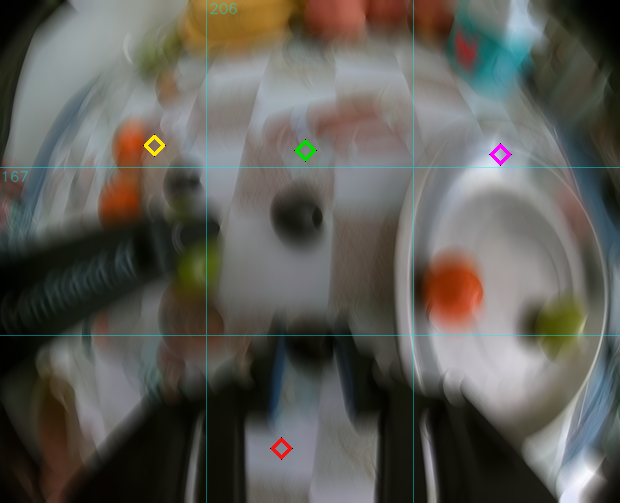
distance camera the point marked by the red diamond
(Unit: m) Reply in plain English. It's 0.118 m away.
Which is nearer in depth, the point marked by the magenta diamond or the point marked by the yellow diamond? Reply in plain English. The point marked by the magenta diamond sits closer.
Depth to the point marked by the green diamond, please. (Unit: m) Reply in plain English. Somewhere near 0.152 m.
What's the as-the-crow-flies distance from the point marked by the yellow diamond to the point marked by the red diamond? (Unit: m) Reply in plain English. 0.274 m
